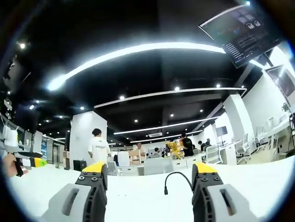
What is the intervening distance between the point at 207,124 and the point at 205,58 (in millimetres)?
4888

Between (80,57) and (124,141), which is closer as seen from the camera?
(80,57)

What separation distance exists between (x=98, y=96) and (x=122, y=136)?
2972mm

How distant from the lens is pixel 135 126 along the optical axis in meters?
5.575

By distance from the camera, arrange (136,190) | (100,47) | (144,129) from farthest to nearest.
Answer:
(144,129) > (100,47) > (136,190)

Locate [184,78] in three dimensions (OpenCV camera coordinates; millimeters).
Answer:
(1066, -1175, 2664)

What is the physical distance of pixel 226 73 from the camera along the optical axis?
2.307 m

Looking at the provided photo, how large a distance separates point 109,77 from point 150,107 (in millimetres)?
1838

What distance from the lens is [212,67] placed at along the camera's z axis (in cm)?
218.0

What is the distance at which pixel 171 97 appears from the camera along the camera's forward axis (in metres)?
3.441

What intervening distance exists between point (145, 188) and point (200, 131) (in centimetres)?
619.5

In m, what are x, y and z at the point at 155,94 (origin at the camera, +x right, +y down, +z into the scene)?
(0.208, -0.695, 2.833)

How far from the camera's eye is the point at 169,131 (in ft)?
18.421

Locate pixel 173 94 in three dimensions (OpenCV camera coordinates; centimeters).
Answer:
(87.8, -82.3, 335.3)

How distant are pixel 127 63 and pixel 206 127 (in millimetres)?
6068

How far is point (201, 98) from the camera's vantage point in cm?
336.0

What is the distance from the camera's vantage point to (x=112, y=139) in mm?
5179

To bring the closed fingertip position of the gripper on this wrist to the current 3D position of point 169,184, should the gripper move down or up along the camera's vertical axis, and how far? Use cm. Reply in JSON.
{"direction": "down", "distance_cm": 35.2}

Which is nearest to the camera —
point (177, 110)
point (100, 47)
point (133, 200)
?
point (133, 200)

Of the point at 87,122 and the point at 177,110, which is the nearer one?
the point at 87,122

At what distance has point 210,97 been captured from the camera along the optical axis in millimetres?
3333

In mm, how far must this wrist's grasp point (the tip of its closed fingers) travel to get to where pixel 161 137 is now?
5521

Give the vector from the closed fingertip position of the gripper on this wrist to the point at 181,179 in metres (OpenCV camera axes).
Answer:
(0.205, 0.364, 0.412)

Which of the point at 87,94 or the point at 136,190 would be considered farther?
the point at 87,94

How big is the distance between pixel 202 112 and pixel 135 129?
396.7 centimetres

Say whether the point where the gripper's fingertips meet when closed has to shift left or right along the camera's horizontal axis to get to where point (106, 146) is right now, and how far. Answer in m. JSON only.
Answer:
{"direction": "left", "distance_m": 1.008}

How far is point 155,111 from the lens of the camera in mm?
4301
